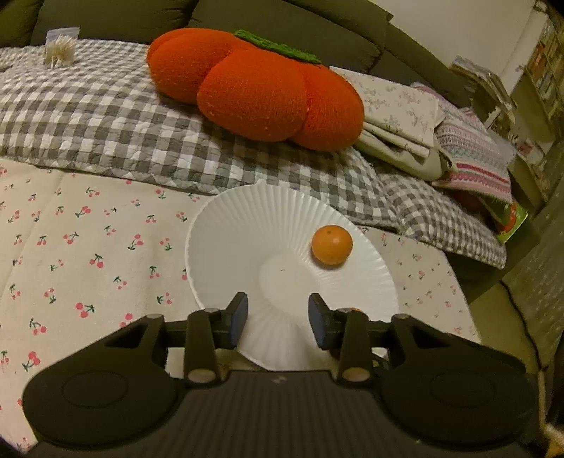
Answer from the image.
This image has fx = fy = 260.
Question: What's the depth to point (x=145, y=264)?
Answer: It's roughly 20.8 cm from the lens.

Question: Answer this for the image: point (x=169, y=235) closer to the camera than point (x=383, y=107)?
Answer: Yes.

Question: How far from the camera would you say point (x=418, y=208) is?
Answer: About 45.6 cm from the camera.

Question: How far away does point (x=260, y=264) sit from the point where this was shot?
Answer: Roughly 25.7 cm from the viewpoint.

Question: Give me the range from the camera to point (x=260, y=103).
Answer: Point (x=260, y=103) sits about 25.9 cm away.

